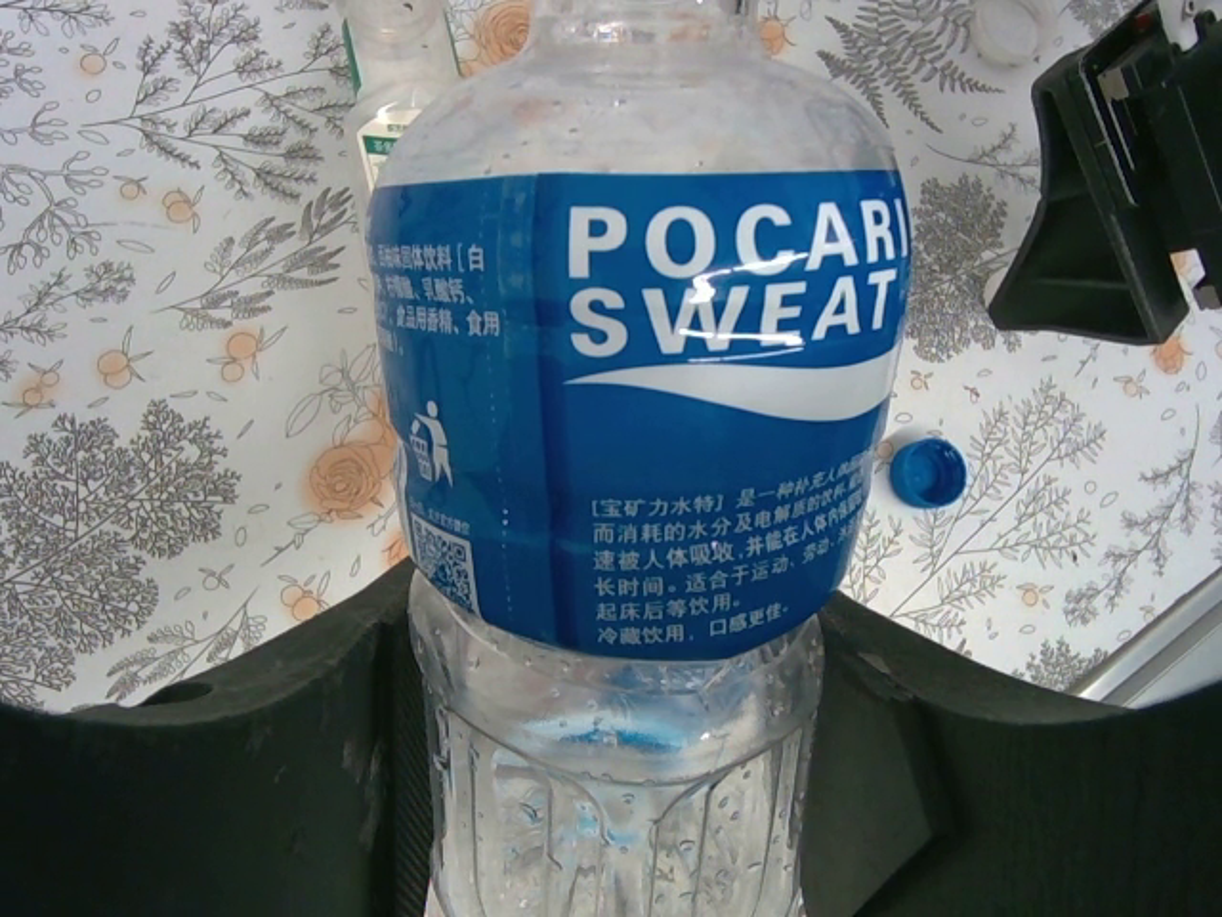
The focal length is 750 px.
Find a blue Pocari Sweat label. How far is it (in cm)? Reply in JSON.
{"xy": [638, 363], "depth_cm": 6.6}
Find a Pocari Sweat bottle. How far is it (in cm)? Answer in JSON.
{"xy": [638, 230], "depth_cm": 6.3}
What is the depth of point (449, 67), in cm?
28.0
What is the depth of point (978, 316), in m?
0.353
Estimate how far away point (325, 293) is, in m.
0.304
